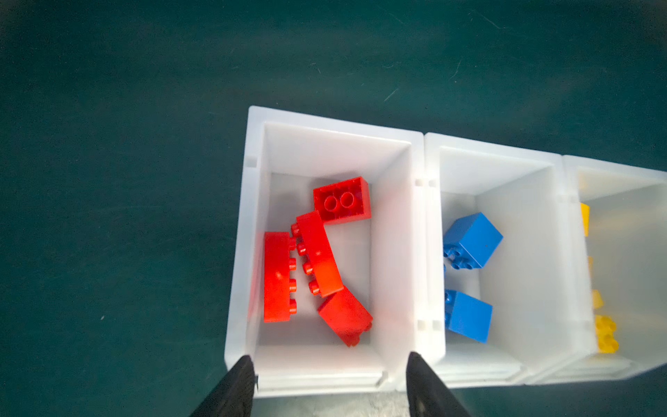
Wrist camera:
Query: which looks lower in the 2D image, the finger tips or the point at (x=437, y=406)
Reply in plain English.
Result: The point at (x=437, y=406) is lower in the 2D image.
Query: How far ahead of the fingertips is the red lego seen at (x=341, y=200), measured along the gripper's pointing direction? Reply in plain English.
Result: The forward distance from the fingertips along the gripper's pointing direction to the red lego seen at (x=341, y=200) is 127 millimetres.
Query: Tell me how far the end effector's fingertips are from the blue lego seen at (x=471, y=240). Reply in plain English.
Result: The gap from the gripper tips to the blue lego seen at (x=471, y=240) is around 171 millimetres.
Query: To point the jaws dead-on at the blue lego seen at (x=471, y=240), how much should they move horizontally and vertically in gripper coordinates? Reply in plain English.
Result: Aligning the claw with the blue lego seen at (x=471, y=240) in the tool frame takes 125 millimetres right and 24 millimetres down.
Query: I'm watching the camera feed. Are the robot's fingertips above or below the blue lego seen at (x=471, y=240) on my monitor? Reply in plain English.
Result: In the 2D image, the robot's fingertips are below the blue lego seen at (x=471, y=240).
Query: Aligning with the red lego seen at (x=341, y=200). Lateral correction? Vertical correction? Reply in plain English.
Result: The planar move that aligns the end effector with the red lego seen at (x=341, y=200) is 10 millimetres right and 7 millimetres up.
